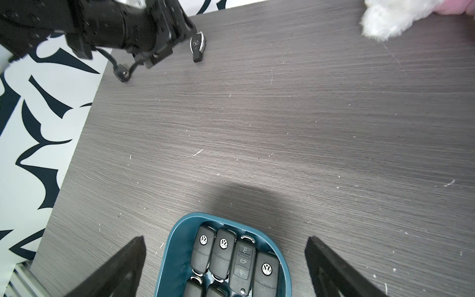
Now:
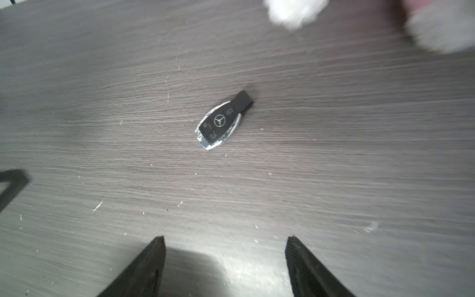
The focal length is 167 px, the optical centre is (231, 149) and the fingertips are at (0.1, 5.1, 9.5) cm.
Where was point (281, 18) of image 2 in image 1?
[372, 33]
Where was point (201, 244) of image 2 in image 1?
[286, 187]
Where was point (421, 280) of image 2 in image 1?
out of view
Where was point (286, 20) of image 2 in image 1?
[376, 35]
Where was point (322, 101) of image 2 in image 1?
[403, 88]
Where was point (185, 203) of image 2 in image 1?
[275, 154]
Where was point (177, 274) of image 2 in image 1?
[259, 210]
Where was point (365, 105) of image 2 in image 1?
[442, 92]
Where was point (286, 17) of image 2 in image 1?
[376, 32]
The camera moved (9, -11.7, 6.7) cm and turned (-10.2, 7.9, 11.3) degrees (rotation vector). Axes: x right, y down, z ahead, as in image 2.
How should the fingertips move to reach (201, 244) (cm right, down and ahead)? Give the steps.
Match in image 1: (286, 187)
Lens distortion: small
Corrected for the turn = (286, 187) rotated by (10.2, -7.9, -11.3) degrees = (264, 147)
Parallax in y = 147 - 244 = -97 px
Pixels from centre = 147 - 149 = -2 px
Depth = (focal length * move down - pixels from centre * move ahead) / parallax = (167 * (-11.7) - (-2) * 6.7) / (-97) = (-1953.9 - (-13.4)) / (-97) = -1940.5 / (-97) = 20.0 cm
Right of the camera ~ -3.5 cm
Down from the camera ~ 10.7 cm
Offset = (right, down, depth) - fingertips = (-3.5, 10.7, 20.0) - (0.1, 5.1, 9.5) = (-3.6, 5.6, 10.5) cm
Between the fingers? no
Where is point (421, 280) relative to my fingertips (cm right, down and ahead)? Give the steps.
Match in image 1: out of view, so can't triangulate
Depth by eye ~ 14.6 cm
Right of the camera ~ 16.8 cm
Down from the camera ~ 10.7 cm
Offset = (right, down, depth) - fingertips = (16.8, 10.7, 14.6) - (0.1, 5.1, 9.5) = (16.7, 5.6, 5.1) cm
Between the fingers? no
